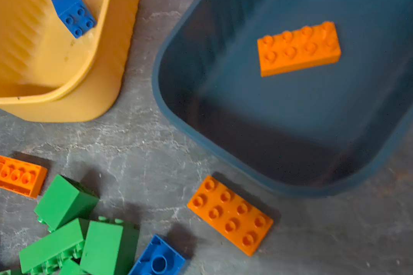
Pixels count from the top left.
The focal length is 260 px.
A ruler laid along the orange lego at (228, 214) would read about 63 millimetres.
The orange lego at (228, 214) measures 32 millimetres across.
The z-distance from the camera to the orange lego at (228, 214) is 208 millimetres.
